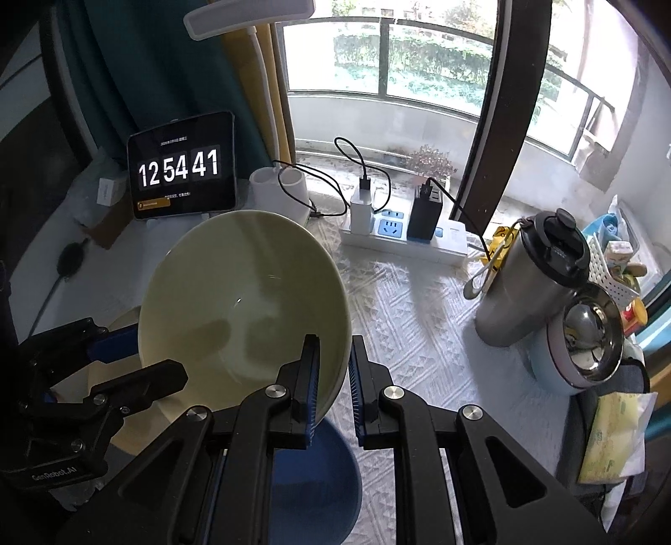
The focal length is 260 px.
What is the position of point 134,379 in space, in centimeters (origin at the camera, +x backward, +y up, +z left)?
(-8.6, -4.9, 9.2)

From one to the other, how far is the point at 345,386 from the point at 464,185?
1.404 ft

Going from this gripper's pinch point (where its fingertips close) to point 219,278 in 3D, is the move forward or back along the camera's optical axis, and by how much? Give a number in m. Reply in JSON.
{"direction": "forward", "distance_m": 0.024}

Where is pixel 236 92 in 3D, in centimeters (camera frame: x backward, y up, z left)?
(-29.1, 26.5, 14.0)

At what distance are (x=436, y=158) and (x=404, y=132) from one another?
0.993 ft

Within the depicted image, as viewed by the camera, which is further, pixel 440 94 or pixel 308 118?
pixel 308 118

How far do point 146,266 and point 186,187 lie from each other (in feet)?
0.512

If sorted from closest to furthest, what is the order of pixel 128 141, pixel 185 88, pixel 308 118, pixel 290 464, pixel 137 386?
pixel 137 386, pixel 290 464, pixel 185 88, pixel 128 141, pixel 308 118

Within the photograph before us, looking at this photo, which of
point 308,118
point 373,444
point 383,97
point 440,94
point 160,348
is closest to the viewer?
point 373,444

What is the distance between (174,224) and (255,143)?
21.2 cm

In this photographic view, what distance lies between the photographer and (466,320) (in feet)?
0.971

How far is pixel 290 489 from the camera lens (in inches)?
7.30

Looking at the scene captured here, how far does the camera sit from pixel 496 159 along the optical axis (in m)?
0.335

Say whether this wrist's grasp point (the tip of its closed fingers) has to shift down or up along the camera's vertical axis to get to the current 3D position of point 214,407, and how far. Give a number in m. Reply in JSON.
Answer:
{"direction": "down", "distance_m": 0.037}

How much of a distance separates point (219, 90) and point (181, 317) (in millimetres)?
349

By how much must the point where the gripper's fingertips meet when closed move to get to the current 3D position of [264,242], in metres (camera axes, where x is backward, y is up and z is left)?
(-0.016, 0.054, 0.040)

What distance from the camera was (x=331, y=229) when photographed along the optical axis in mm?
395

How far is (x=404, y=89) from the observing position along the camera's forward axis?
4.580 ft

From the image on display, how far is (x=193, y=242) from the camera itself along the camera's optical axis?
13.4 centimetres

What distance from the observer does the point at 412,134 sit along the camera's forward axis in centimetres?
152.8

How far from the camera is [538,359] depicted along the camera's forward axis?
8.40 inches

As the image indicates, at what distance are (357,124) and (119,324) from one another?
183.2cm

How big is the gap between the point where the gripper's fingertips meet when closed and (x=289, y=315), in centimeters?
4.1

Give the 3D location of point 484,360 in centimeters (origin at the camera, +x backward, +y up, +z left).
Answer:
(-26.1, -10.5, -18.4)

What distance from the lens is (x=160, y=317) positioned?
125 millimetres

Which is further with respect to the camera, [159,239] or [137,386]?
[159,239]

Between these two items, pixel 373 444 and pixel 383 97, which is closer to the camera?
pixel 373 444
